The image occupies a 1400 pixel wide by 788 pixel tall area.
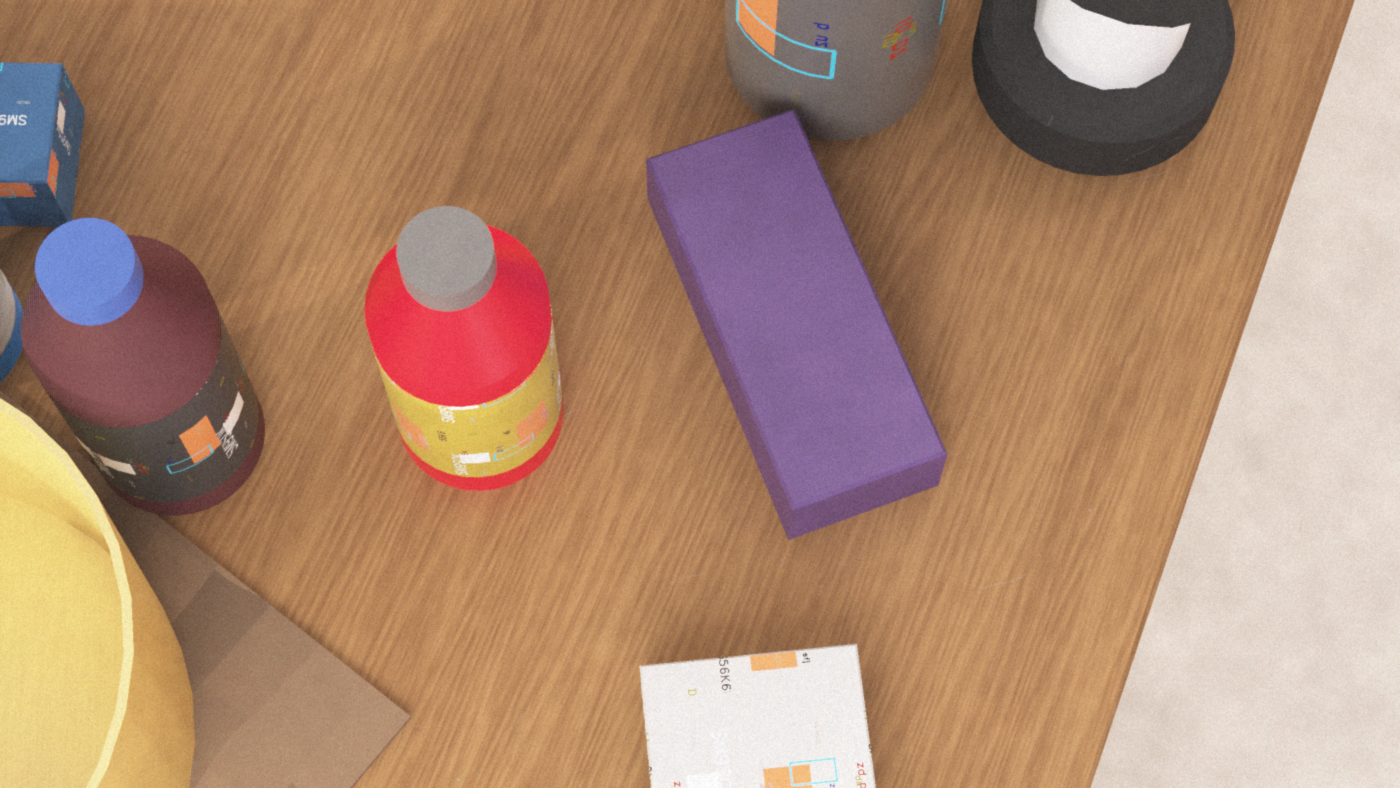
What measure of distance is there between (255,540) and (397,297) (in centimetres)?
13.9

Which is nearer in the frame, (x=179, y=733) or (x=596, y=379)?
(x=179, y=733)

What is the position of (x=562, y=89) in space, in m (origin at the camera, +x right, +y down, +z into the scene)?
(-0.052, -0.116, 0.940)

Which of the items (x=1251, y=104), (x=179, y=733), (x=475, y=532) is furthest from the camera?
(x=1251, y=104)

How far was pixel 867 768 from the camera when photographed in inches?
32.20

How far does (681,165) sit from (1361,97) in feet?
3.065

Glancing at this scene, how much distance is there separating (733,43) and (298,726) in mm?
291

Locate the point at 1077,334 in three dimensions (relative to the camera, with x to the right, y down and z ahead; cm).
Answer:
(13.8, -2.2, 90.5)

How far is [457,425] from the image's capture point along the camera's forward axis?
0.820m

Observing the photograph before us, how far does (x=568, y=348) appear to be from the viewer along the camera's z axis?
902 mm

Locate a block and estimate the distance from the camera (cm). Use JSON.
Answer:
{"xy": [794, 324], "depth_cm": 86.7}

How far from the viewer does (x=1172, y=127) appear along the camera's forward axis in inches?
35.44

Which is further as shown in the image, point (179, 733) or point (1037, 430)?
point (1037, 430)

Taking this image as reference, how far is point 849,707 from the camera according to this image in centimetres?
82.5

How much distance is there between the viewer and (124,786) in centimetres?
75.1

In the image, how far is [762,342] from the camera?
34.04 inches

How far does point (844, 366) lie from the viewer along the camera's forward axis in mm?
861

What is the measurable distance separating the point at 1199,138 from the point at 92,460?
423mm
